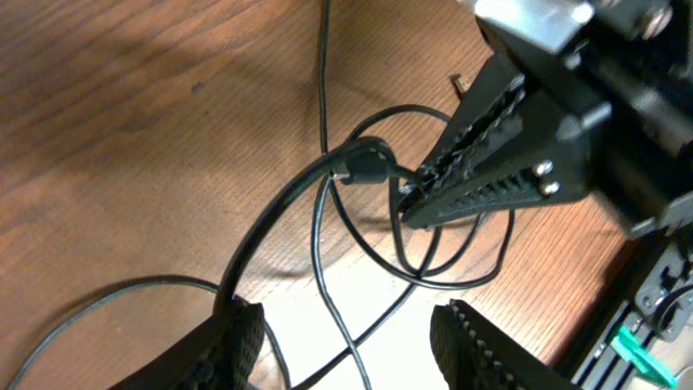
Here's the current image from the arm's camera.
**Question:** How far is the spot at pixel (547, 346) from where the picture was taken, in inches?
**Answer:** 12.9 inches

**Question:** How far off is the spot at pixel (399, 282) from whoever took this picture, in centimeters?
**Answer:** 28.7 centimeters

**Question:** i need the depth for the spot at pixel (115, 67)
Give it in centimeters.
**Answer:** 23.2 centimeters

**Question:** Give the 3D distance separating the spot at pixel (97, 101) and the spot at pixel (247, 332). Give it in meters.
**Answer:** 0.230 meters

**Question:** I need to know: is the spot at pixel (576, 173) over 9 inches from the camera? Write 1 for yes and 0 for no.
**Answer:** 0

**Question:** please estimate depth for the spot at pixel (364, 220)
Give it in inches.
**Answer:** 11.0 inches

